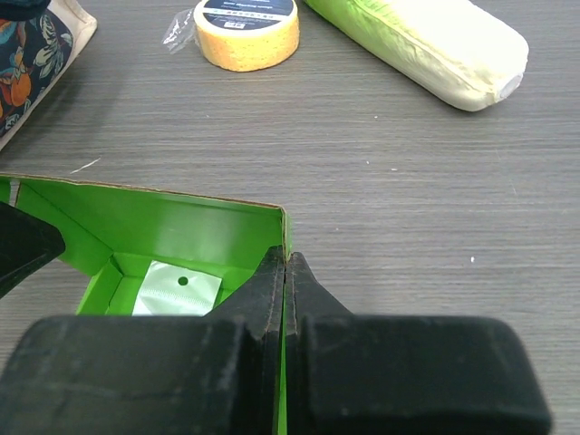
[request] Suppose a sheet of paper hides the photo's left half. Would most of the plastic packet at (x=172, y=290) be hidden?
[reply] Yes
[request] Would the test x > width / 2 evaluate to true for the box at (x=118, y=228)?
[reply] No
